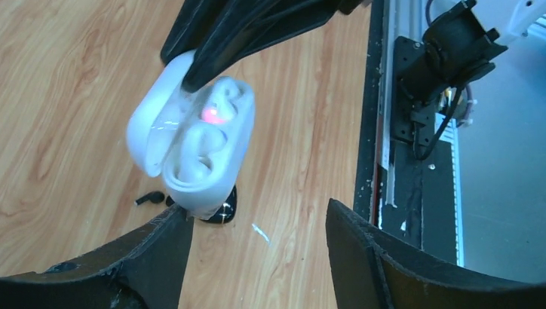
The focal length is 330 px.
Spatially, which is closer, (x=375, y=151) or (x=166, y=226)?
(x=166, y=226)

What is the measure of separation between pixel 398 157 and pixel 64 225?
428mm

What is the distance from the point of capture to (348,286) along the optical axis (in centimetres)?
10.8

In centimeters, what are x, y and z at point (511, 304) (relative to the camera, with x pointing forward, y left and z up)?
(4.4, -3.2, -2.0)

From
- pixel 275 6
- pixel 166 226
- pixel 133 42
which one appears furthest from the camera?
pixel 133 42

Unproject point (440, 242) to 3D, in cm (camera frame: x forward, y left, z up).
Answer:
(43.6, -22.3, -11.8)

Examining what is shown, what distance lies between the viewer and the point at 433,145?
470mm

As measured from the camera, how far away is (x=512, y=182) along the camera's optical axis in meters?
0.519

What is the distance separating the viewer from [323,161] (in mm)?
437

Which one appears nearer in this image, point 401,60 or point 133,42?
point 133,42

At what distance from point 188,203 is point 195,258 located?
0.251m

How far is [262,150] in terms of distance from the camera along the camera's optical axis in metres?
0.417

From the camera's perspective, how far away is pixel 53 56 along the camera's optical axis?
1.266ft

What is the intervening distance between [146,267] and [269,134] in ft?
1.153

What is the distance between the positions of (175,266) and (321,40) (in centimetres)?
47.7

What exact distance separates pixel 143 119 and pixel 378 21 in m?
0.565

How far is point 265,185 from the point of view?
15.75 inches

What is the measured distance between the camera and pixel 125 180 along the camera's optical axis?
35.5 centimetres

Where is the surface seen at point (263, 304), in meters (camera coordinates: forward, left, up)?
(0.346, 0.010, -0.163)

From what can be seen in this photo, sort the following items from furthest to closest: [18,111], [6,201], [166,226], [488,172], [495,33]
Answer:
[488,172], [495,33], [18,111], [6,201], [166,226]

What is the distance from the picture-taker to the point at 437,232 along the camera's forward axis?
44.1cm

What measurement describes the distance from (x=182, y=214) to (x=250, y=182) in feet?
0.897

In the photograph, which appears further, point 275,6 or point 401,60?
point 401,60
